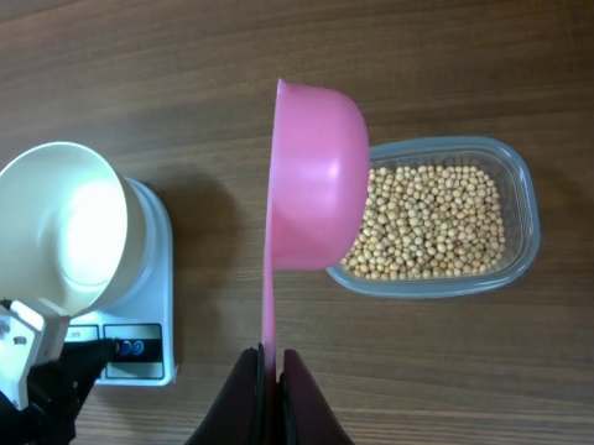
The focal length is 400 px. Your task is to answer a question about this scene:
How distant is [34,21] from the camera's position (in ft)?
1.726

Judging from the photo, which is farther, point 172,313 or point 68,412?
point 172,313

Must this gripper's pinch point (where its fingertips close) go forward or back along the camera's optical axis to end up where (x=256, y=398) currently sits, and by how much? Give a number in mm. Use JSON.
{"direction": "back", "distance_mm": 25}

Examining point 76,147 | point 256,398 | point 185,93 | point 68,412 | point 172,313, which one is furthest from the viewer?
point 185,93

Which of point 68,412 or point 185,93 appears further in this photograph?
point 185,93

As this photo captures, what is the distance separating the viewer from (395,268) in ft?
1.056

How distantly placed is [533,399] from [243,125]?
0.370 metres

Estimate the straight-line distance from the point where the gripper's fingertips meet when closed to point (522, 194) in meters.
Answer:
0.275

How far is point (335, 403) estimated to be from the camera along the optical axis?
368 millimetres

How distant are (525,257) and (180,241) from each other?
1.040 ft

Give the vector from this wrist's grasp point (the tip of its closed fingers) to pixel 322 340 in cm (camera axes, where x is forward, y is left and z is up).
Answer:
(28.6, -3.0, -7.7)

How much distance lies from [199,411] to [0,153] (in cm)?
41.7

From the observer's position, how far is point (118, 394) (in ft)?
1.343

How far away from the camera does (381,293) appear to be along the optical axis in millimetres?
310

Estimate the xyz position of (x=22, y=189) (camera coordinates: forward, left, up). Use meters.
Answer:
(0.375, 0.269, 0.032)

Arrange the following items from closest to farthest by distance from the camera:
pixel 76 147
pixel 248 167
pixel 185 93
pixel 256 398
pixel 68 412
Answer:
pixel 256 398 → pixel 68 412 → pixel 76 147 → pixel 248 167 → pixel 185 93

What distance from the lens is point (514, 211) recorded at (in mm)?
315

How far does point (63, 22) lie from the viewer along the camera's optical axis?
51.5cm

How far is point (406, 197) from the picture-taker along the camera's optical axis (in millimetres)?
340

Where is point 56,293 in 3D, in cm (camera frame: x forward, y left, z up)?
(39.1, 24.4, -7.2)

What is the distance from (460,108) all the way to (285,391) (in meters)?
0.386

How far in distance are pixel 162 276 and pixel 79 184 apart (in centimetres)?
12.8

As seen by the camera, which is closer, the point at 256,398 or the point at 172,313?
the point at 256,398

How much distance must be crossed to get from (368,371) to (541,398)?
0.456 ft

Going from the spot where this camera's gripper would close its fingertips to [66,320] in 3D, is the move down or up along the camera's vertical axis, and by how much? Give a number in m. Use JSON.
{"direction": "down", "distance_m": 0.044}

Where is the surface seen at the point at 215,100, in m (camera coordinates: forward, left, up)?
(0.447, 0.092, 0.138)

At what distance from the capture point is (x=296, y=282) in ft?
1.294
